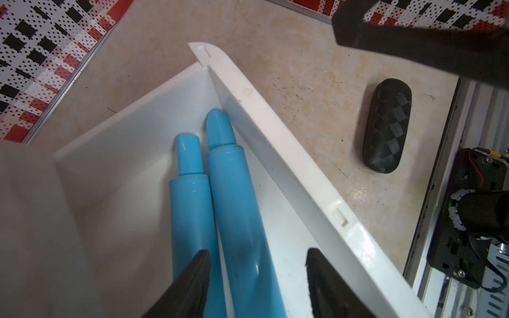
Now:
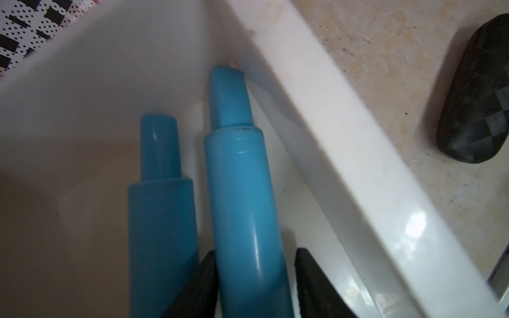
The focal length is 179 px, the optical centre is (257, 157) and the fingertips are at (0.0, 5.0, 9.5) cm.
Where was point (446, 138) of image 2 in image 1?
[367, 157]
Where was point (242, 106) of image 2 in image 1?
[229, 133]
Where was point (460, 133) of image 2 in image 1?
[374, 153]
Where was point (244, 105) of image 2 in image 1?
[230, 132]
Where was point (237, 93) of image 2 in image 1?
[226, 125]
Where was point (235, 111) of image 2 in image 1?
[225, 136]
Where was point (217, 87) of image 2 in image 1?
[215, 122]
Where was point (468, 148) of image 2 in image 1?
[380, 162]
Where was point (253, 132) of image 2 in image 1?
[237, 148]
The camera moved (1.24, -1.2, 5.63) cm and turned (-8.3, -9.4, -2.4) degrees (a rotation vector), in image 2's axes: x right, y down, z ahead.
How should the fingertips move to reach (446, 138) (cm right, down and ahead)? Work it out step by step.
In image 1: (367, 157)
Lens distortion: small
Corrected for the turn = (367, 157) rotated by (8.3, 9.4, 2.4) degrees = (414, 135)
Parallax in x = 414 − 446 = -32 px
Pixels from centre = 414 − 257 = 157 px
Depth = (focal length × move right − pixels from centre × move ahead) / parallax = (179 × 1.24 − 157 × 5.63) / (-32) = (221.96 − 883.91) / (-32) = -661.95 / (-32) = 20.7 cm
Right of the camera ≈ 22.0 cm
Down from the camera ≈ -2.0 cm
Offset = (right, down, depth) − fingertips = (22.0, -2.0, 20.7) − (0.0, 5.0, 9.5) = (22.0, -7.0, 11.2) cm
Is that point where the fingertips would close? no
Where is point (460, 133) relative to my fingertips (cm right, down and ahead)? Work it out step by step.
In image 1: (374, 153)
Lens distortion: small
Corrected for the turn = (374, 153) rotated by (8.3, 9.4, 2.4) degrees = (424, 131)
Parallax in x = 424 − 460 = -36 px
Pixels from centre = 424 − 257 = 167 px
Depth = (focal length × move right − pixels from centre × move ahead) / parallax = (179 × 1.24 − 167 × 5.63) / (-36) = (221.96 − 940.21) / (-36) = -718.25 / (-36) = 20.0 cm
Right of the camera ≈ 22.8 cm
Down from the camera ≈ -2.5 cm
Offset = (right, down, depth) − fingertips = (22.8, -2.5, 20.0) − (0.0, 5.0, 9.5) = (22.8, -7.5, 10.5) cm
Is that point where the fingertips would close? no
